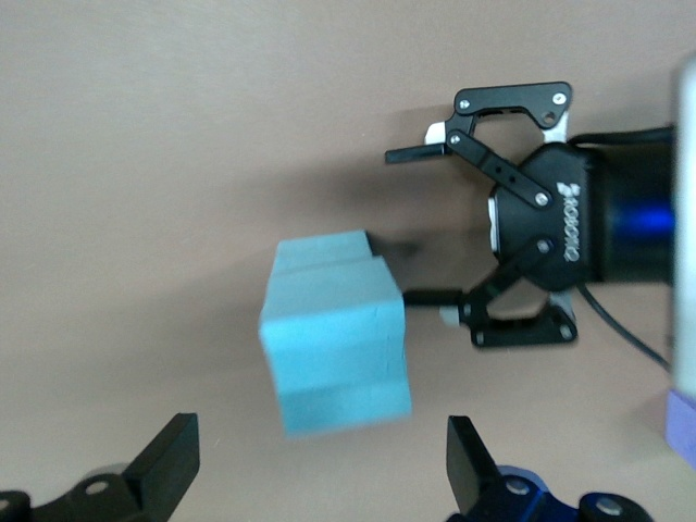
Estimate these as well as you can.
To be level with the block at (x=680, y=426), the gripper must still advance 8 inches.
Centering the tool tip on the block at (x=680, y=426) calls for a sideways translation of 12 inches to the right.
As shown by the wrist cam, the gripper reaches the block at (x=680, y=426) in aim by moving down.
